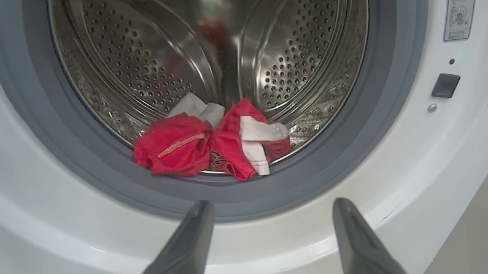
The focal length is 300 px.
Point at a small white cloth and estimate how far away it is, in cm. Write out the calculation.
Pixel: (257, 130)
Endpoints: (254, 168), (265, 123)
Size in the image = √((265 − 254)² + (168 − 123)²) = 46 px
True size ≈ 5.8 cm
Depth = focal length × true size ÷ size in the image = 300 × 5.8 ÷ 46 = 37.8 cm
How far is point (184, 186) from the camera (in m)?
0.34
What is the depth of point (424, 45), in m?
0.26
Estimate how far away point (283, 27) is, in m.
0.55
